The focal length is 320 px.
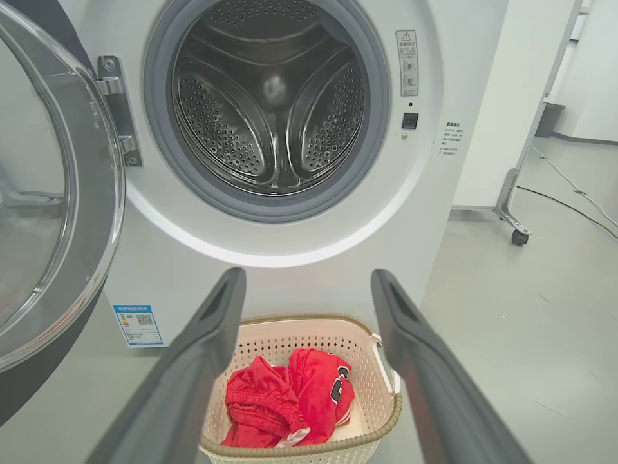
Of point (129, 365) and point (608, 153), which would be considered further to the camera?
point (608, 153)

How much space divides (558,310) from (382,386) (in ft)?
2.195

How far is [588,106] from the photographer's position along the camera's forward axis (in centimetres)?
251.6

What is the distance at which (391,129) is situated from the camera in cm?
48.4

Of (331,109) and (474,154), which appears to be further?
(474,154)

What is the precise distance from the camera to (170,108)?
1.488ft

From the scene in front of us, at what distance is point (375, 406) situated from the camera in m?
0.481

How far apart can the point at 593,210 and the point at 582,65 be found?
1.869 m

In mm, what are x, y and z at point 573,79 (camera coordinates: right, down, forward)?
(2213, -1277, 2565)

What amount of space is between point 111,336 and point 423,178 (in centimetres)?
66.5

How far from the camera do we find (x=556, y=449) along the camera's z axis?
1.640 ft

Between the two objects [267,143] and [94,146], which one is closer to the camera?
[94,146]

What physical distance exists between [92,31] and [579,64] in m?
3.444

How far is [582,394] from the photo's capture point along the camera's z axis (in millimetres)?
593

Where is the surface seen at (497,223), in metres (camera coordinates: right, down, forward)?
(0.766, -0.034, 1.257)

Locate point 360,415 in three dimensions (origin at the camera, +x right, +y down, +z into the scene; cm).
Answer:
(8.8, 31.3, 51.5)

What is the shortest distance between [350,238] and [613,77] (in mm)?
3263

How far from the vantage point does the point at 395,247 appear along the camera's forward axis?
1.810 feet

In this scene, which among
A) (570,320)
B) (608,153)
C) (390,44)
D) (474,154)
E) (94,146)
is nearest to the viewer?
(94,146)

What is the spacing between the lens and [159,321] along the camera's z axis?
587mm

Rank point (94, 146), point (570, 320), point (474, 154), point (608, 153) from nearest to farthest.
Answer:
1. point (94, 146)
2. point (570, 320)
3. point (474, 154)
4. point (608, 153)

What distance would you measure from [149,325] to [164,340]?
0.046m

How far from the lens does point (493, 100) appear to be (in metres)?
1.096
